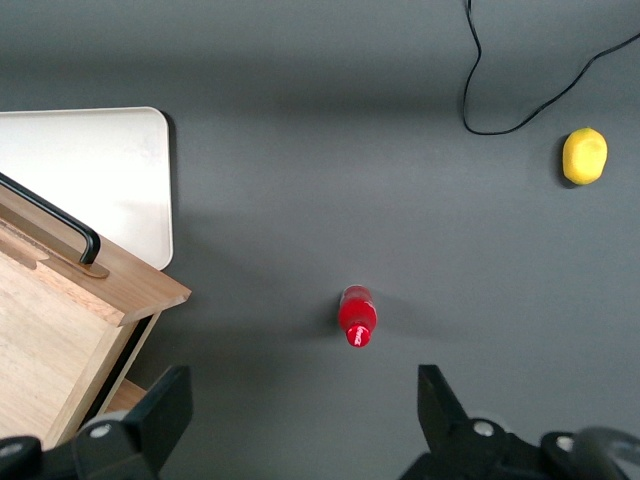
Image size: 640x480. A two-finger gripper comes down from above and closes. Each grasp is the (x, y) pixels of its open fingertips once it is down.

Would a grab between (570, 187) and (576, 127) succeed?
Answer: Yes

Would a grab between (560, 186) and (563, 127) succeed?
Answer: No

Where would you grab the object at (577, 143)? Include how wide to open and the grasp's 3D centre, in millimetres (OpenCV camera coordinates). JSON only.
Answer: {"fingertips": [[576, 187], [578, 127]], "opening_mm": 90, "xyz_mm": [384, -126, 581]}

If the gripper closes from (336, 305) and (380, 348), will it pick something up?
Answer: Yes

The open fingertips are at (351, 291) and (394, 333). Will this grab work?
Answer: No

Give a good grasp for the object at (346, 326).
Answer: [[337, 326], [381, 322]]

